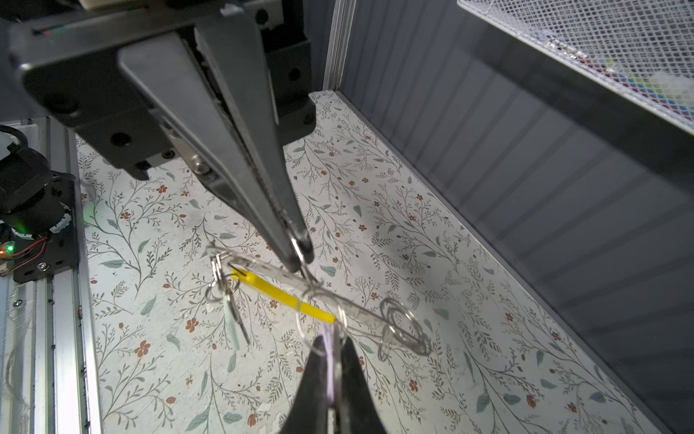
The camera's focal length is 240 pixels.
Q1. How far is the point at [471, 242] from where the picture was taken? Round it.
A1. 0.57 meters

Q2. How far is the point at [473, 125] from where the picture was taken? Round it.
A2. 0.55 meters

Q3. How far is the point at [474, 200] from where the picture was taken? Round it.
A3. 0.60 meters

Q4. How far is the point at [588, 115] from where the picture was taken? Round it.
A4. 0.39 meters

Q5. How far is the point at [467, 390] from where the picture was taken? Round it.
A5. 0.39 meters

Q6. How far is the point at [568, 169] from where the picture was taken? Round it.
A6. 0.44 meters

